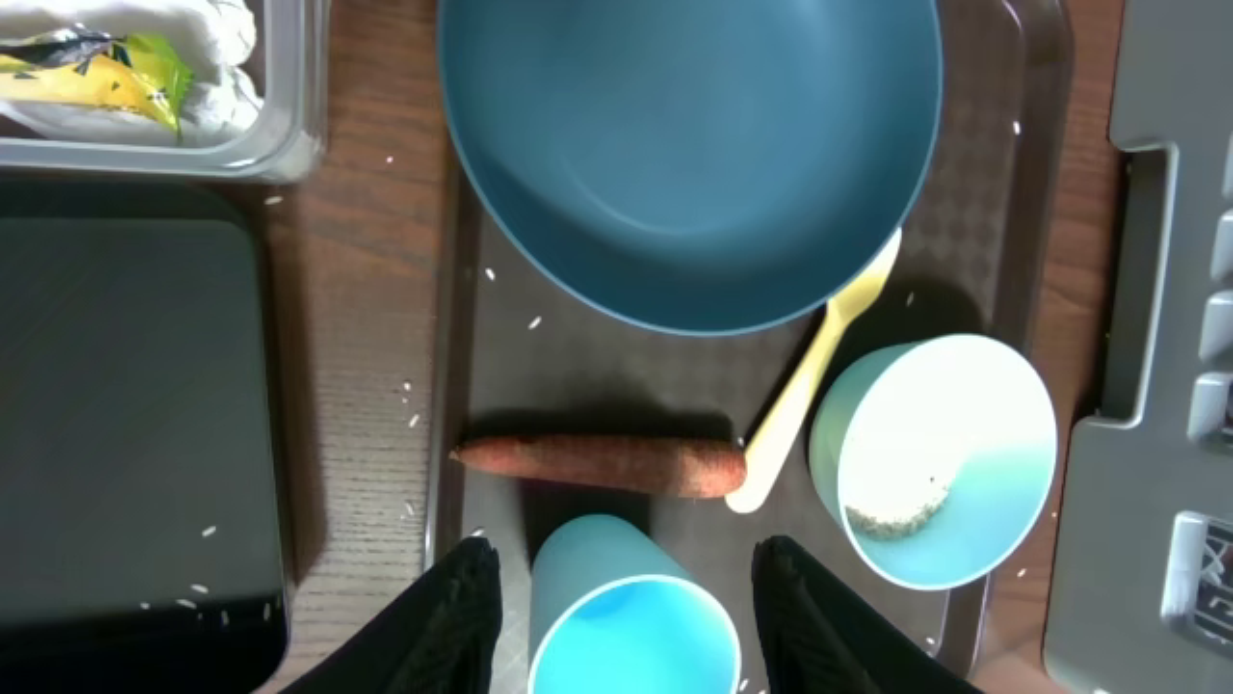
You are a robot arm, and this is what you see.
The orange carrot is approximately 2 cm in width.
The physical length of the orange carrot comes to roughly 13 cm.
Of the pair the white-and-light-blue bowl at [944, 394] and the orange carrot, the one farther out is the white-and-light-blue bowl.
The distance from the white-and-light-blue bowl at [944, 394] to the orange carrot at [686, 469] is 15 cm.
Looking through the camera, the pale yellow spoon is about 30 cm away.
